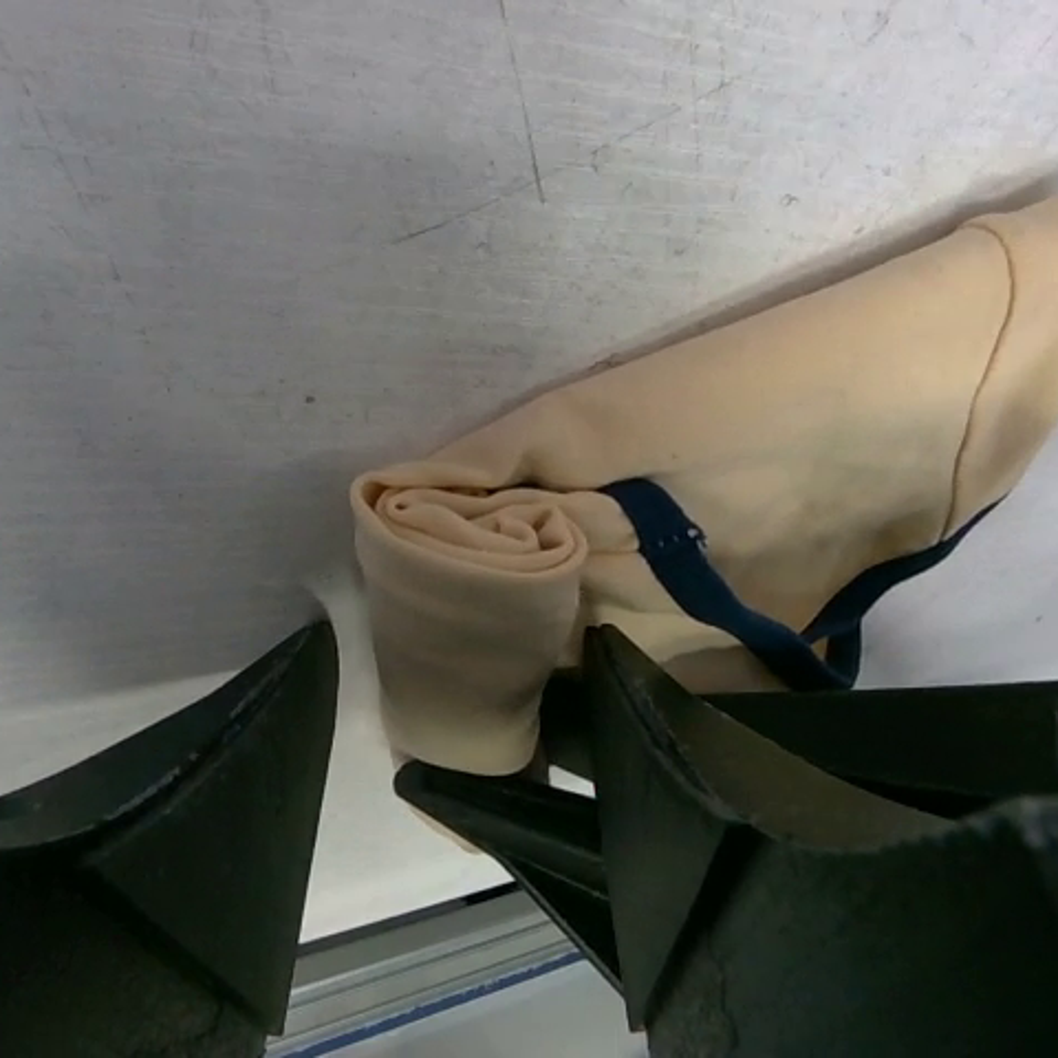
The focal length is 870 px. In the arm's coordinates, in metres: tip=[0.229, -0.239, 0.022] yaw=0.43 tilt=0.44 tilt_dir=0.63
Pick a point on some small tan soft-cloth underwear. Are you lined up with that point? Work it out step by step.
Small tan soft-cloth underwear: pixel (832, 430)
Where the gripper would land: (439, 595)
Offset right in the picture ≈ 0.072 m
Offset up in the picture ≈ 0.022 m
Picture right, in the arm's axes = (cos(yaw), sin(yaw)) = (cos(0.43), sin(0.43)) = (0.909, 0.417)
Picture up, in the arm's axes = (-sin(yaw), cos(yaw)) = (-0.417, 0.909)
Move = offset right × picture right + offset up × picture up = 0.072 × (0.909, 0.417) + 0.022 × (-0.417, 0.909) = (0.056, 0.050) m
Target = tip + move = (0.229, -0.239) + (0.056, 0.050) = (0.285, -0.189) m
Distance to move = √(0.056² + 0.050²) = 0.075 m
Lined up (within 0.02 m)? 0.075 ≥ 0.02, so no
